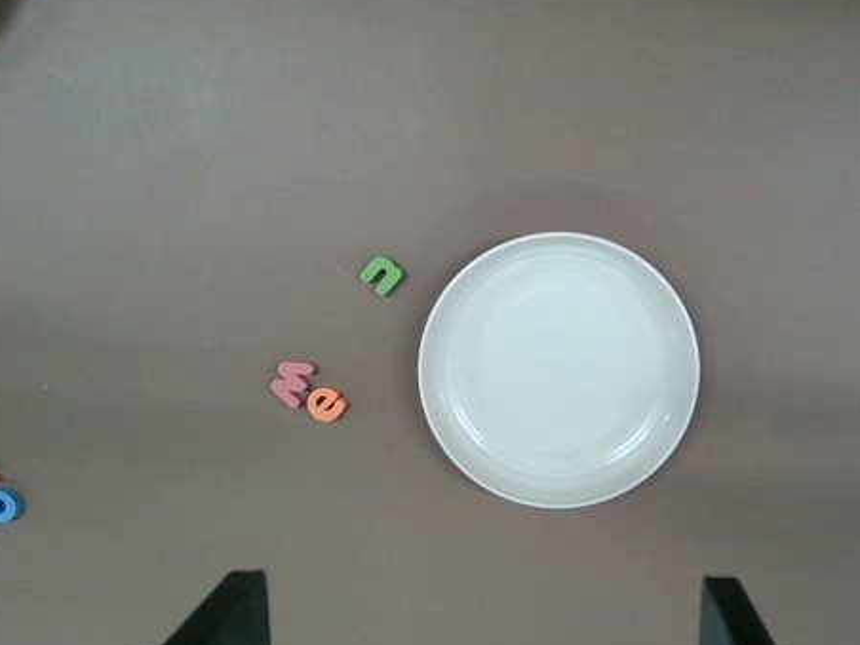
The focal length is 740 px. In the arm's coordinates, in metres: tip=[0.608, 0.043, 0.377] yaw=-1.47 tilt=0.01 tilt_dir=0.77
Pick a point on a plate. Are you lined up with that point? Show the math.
Plate: pixel (558, 364)
Going straight down, the gripper lands at: (522, 351)
Gap right in the image: about 0.026 m
Gap up in the image: about -0.011 m
Image right, in the arm's axes = (cos(yaw), sin(yaw)) = (cos(-1.47), sin(-1.47)) = (0.101, -0.995)
Image up, in the arm's axes = (-sin(yaw), cos(yaw)) = (0.995, 0.101)
Move = gap right * image right + gap up * image up = 0.026 * (0.101, -0.995) + (-0.011) * (0.995, 0.101) = (-0.008, -0.027) m
Goal = tip + move = (0.608, 0.043) + (-0.008, -0.027) = (0.600, 0.016) m
Length of the move = sqrt((-0.008)^2 + (-0.027)^2) = 0.028 m
Lined up (within 0.02 m)? 0.028 >= 0.02, so no
